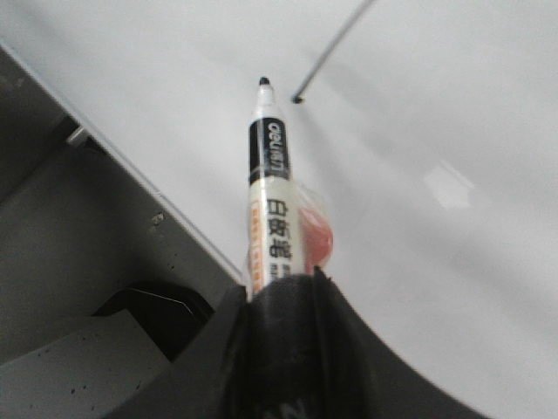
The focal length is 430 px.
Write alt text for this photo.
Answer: An uncapped black-tipped whiteboard marker is held by dark gripper fingers above a plain white surface.
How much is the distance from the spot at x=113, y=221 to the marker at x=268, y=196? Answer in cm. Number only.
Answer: 110.4
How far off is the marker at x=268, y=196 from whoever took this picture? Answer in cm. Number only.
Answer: 13.0
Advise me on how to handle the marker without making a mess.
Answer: Hold it by the barrel and keep its uncapped tip from touching anything you don't want inked.
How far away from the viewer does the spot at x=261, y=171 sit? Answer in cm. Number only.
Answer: 13.8
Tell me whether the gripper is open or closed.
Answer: Closed around a marker
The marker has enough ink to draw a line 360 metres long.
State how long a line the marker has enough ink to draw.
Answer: The marker has enough ink to draw a line 360 metres long.
